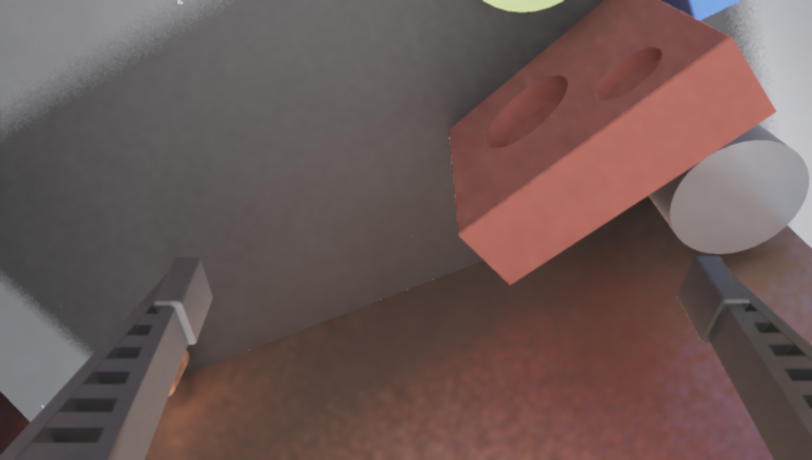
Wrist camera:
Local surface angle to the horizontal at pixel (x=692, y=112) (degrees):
0°
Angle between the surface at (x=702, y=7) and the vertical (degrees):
90°
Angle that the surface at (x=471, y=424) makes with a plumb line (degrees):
0°
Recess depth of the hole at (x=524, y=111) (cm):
1.0 centimetres
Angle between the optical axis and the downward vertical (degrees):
33°
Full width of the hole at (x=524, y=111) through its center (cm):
3.4 centimetres
